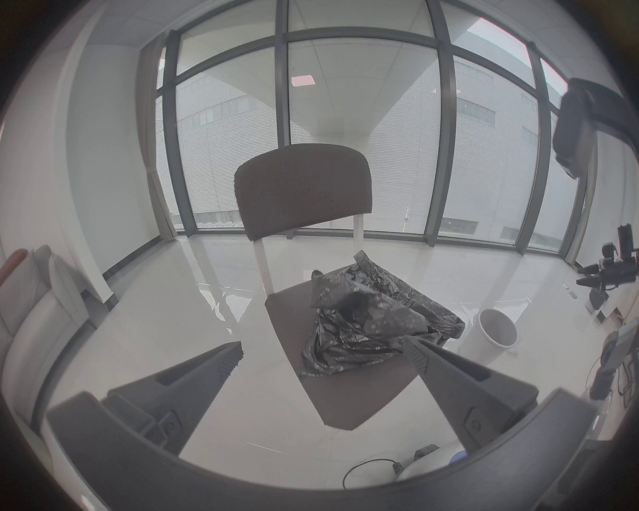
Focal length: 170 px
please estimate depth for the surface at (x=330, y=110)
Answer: about 120.9 centimetres
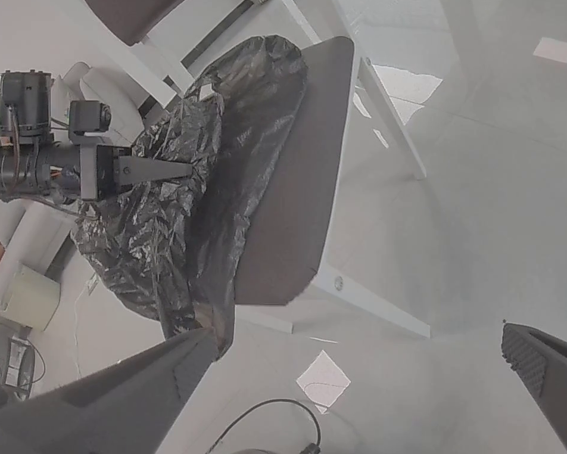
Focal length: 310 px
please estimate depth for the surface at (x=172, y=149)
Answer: about 32.3 centimetres
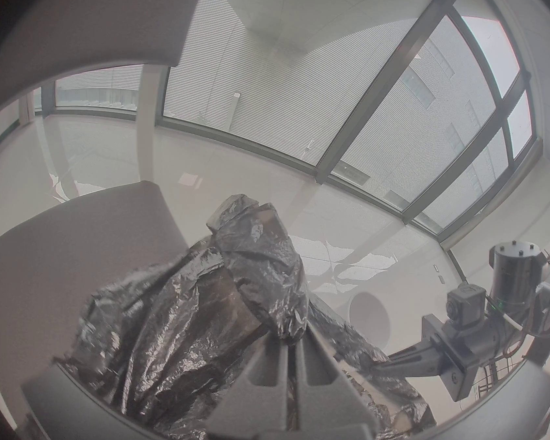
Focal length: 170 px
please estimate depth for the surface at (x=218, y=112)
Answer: about 112.6 centimetres
